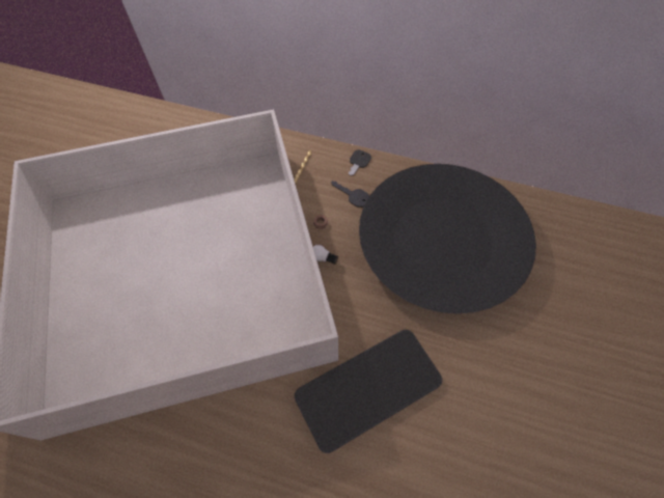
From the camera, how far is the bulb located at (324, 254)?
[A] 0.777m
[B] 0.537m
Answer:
B
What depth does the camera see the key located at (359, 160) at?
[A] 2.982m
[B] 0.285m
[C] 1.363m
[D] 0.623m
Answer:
D
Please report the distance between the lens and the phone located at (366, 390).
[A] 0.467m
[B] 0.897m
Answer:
A
